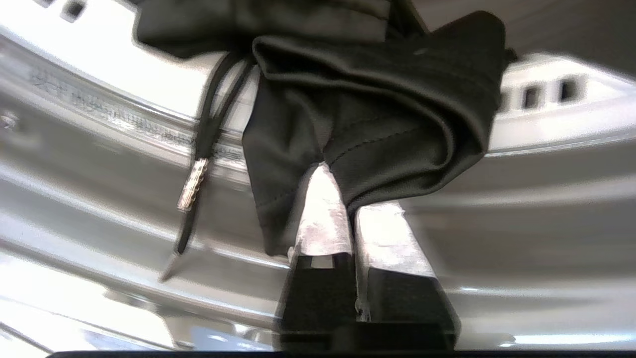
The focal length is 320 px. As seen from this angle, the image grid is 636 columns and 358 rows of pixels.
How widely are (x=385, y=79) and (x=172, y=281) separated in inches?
5.35

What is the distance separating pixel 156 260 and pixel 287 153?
0.297 ft

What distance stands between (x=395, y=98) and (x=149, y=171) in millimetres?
108

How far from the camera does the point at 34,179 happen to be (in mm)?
150

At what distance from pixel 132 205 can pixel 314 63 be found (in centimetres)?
10.6

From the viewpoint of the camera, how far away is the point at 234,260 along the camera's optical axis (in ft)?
0.514

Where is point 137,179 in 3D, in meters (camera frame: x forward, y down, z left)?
(0.145, 0.000, 0.082)

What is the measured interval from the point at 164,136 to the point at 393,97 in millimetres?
96

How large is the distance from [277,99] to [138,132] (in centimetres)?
6.5

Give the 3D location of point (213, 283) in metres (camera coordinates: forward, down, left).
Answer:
(0.160, 0.051, 0.052)

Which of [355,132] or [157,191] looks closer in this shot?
[355,132]

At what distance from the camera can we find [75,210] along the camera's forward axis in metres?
0.156

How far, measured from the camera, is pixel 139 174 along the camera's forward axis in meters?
0.144

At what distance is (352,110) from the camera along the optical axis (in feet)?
0.386

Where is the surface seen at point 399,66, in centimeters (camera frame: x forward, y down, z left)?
(11.2, -3.9, -2.7)

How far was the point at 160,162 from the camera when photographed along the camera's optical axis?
140mm

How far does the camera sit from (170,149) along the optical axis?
138 mm

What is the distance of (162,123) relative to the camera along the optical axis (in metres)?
0.139

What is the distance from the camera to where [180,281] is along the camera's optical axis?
15.9 centimetres
